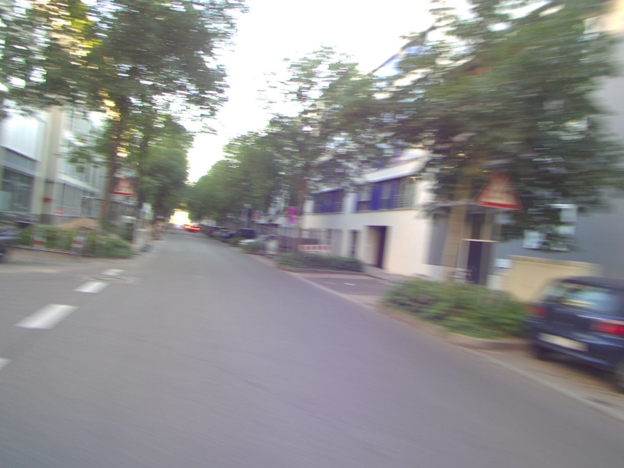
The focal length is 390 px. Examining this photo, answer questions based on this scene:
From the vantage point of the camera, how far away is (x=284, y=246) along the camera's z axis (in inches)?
1004

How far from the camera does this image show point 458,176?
34.6 ft

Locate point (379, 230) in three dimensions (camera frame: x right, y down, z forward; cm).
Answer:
(457, -24, 2593)

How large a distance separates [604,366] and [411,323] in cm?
386

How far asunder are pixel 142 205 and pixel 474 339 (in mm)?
23692

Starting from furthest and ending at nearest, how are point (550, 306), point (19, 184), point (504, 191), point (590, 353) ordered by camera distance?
point (19, 184) → point (504, 191) → point (550, 306) → point (590, 353)

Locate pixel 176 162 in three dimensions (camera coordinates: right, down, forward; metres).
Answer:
(-13.40, -6.84, 39.80)

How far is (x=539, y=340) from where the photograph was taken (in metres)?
6.10

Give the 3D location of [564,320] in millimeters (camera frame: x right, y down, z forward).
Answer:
(3847, 1272, 5767)

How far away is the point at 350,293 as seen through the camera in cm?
1352

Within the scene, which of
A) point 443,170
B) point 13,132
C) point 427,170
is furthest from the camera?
point 13,132

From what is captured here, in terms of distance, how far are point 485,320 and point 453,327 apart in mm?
606

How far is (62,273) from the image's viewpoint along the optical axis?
33.8 ft

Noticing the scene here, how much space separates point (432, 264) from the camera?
19.0 m

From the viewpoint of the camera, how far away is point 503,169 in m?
7.14

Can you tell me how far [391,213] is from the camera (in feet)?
75.2

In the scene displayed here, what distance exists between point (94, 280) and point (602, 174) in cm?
1122

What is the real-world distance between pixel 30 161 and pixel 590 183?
28756 millimetres

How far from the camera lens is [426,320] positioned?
27.0ft

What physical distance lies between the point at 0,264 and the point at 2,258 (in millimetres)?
935

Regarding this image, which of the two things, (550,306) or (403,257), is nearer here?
(550,306)

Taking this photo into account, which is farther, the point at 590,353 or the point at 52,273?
the point at 52,273
